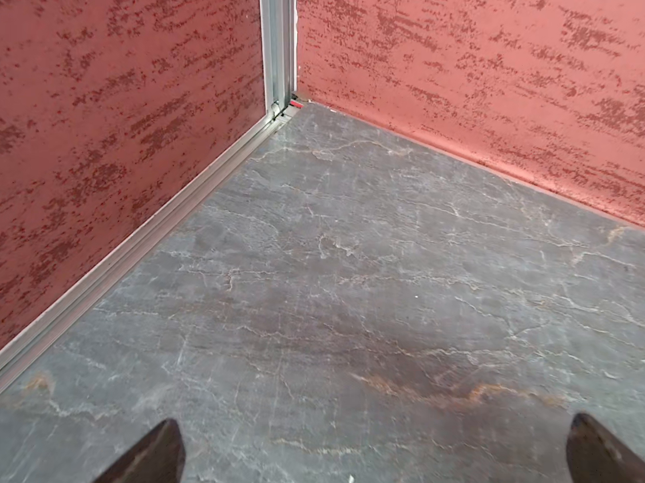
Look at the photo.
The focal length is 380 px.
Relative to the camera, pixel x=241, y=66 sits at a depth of 504 mm.
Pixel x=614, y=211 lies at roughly 444 mm from the camera.
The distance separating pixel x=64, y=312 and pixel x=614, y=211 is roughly 610 mm.
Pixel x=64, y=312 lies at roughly 388 mm from the camera.
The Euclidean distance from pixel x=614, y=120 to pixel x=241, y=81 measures 455 mm.
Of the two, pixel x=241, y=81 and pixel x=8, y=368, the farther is pixel x=241, y=81.
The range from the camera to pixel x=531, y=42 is 380 mm.
